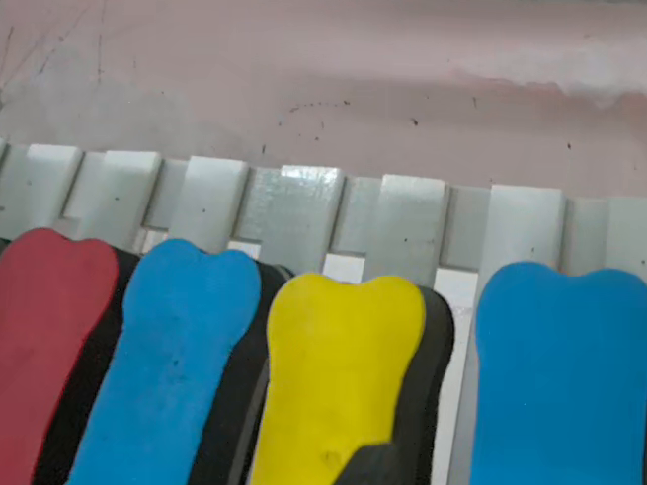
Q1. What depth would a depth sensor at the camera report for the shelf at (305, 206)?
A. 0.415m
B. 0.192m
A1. B.

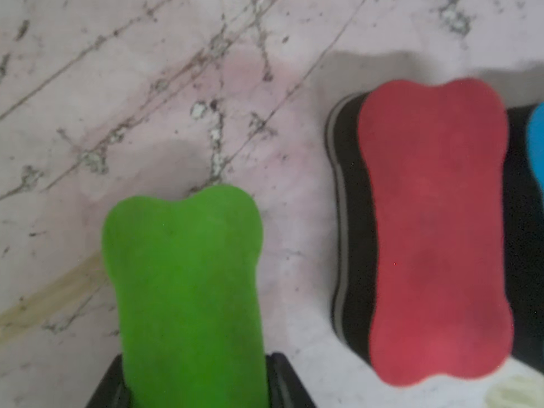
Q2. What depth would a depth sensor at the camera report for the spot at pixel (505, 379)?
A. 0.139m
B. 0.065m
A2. A.

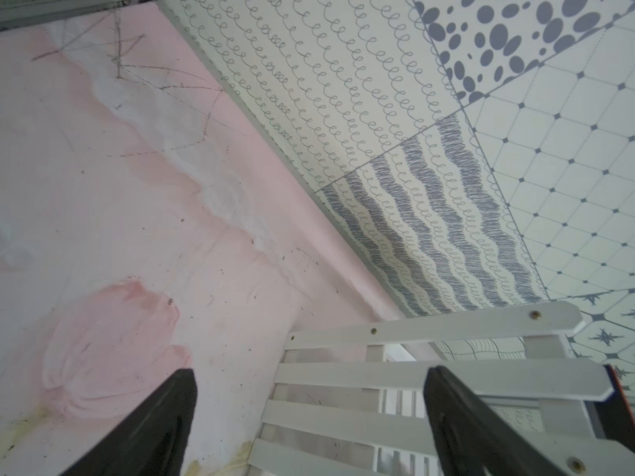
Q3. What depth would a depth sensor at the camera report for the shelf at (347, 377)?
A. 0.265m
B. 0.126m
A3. A.

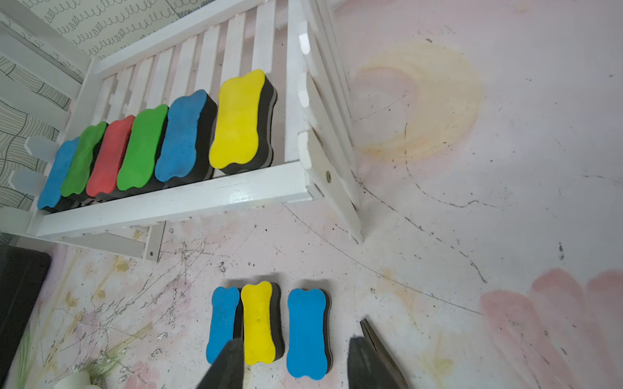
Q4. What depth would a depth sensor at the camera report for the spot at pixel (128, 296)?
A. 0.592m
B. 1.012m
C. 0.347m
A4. C.

